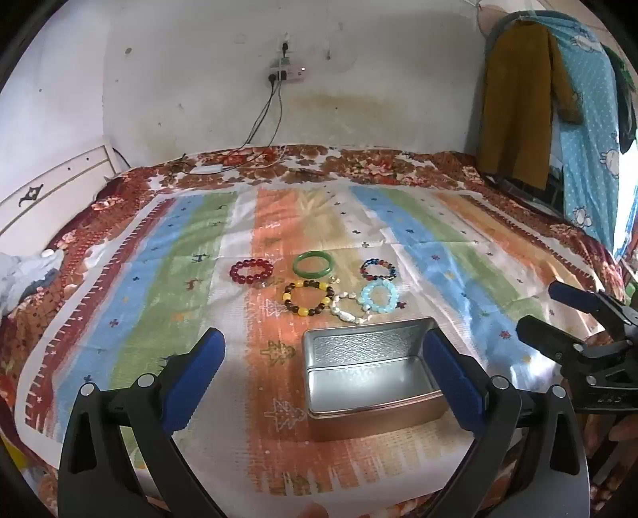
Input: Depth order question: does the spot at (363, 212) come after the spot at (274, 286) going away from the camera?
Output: yes
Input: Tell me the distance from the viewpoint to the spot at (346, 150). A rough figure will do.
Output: 110 centimetres
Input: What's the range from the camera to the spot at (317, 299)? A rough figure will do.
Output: 37 centimetres
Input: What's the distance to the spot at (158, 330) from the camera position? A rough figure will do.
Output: 28 centimetres
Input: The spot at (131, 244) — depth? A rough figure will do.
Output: 47 centimetres
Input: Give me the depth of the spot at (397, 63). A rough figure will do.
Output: 90 centimetres
